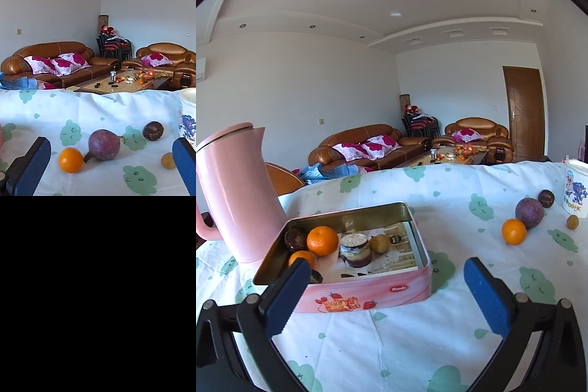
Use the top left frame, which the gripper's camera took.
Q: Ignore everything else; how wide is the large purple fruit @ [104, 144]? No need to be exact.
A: 5cm
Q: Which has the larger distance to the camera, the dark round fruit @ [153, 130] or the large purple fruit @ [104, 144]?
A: the dark round fruit
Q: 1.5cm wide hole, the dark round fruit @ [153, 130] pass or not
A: no
